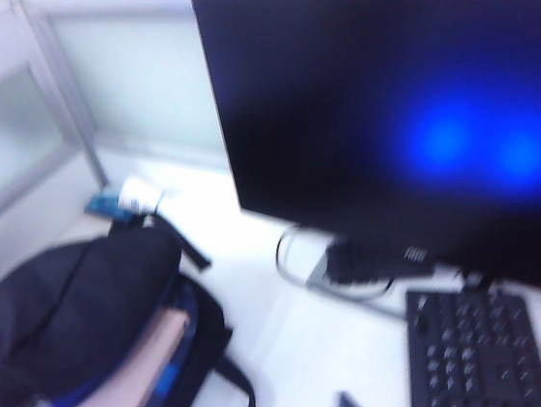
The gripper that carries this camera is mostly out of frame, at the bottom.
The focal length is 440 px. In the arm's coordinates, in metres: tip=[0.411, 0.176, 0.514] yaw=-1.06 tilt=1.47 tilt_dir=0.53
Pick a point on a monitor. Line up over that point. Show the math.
Monitor: at (380, 118)
Going straight down, the gripper lands: below the image
Offset right in the image ≈ 0.128 m
Offset up in the image ≈ 0.387 m
Image right, in the arm's axes = (cos(yaw), sin(yaw)) = (cos(-1.06), sin(-1.06)) = (0.489, -0.872)
Image up, in the arm's axes = (-sin(yaw), cos(yaw)) = (0.872, 0.489)
Move = offset right * image right + offset up * image up = 0.128 * (0.489, -0.872) + 0.387 * (0.872, 0.489) = (0.400, 0.078) m
Target = tip + move = (0.411, 0.176) + (0.400, 0.078) = (0.811, 0.254) m
Length of the move = sqrt(0.400^2 + 0.078^2) = 0.408 m
Lined up already (within 0.02 m)? 0.408 >= 0.02, so no
